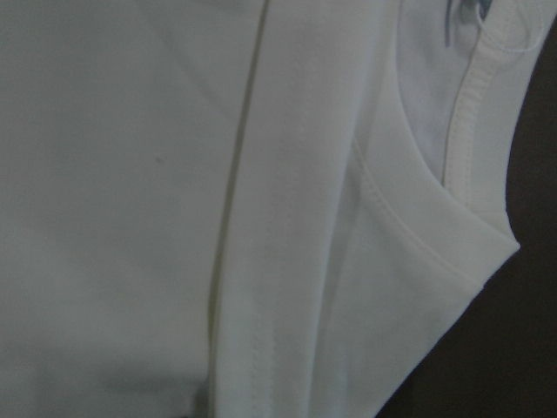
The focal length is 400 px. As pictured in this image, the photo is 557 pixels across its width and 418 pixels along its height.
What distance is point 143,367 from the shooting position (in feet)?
0.435

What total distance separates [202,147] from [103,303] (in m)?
0.062

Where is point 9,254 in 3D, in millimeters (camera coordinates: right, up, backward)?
(-85, -15, -126)

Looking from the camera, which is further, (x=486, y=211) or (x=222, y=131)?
(x=486, y=211)

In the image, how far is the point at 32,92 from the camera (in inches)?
4.92

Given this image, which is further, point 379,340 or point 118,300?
point 379,340

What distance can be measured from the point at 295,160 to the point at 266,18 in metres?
0.051

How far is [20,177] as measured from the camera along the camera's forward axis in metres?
0.128

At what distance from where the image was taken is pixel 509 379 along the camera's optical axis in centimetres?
16.9

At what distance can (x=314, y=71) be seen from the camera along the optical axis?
0.145m

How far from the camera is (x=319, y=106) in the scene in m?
0.145

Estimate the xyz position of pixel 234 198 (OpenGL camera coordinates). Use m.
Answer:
(-0.016, 0.003, -0.143)

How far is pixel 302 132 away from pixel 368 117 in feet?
0.090

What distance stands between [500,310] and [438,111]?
0.086 m

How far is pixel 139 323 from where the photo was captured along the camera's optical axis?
0.135 m

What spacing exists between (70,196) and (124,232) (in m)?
0.021

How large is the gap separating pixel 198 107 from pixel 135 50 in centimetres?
2.7

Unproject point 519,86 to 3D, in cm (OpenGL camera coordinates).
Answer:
(9.9, 5.0, -16.6)

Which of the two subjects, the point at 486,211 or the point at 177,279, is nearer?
the point at 177,279

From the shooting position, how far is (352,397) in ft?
0.510

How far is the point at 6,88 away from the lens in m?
0.123
